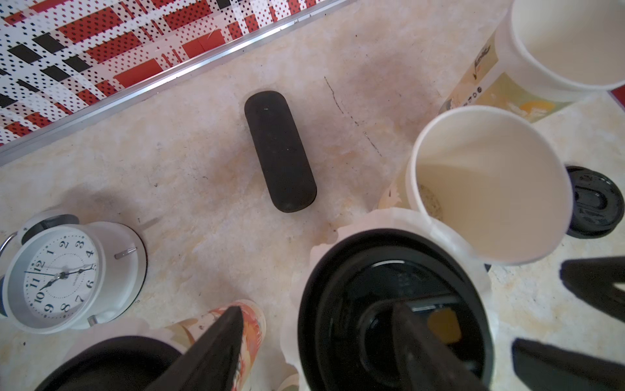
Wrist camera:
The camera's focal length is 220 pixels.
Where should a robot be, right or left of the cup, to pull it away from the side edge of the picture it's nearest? left
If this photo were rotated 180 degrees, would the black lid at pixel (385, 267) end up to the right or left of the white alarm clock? left
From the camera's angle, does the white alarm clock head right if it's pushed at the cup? yes
